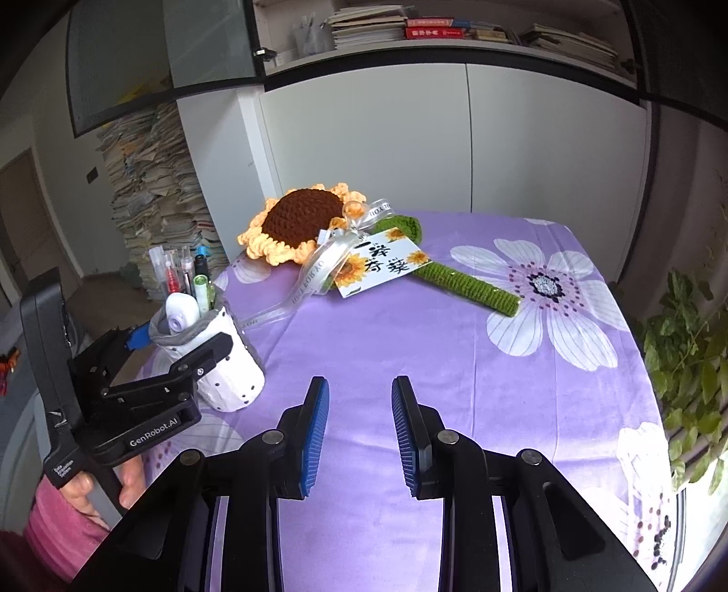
> Checking: how far is point x=309, y=360 from my camera right now in mm?
262 mm
> Estimate depth: point x=601, y=328. (in mm)
229 mm
> From this vantage point, how far off is point x=317, y=328 in mm?
294 mm
> Work out which of point x=278, y=355 and point x=493, y=171 is closer to the camera.
point x=278, y=355
> Find the depth of point x=252, y=155. (in mm)
613 mm
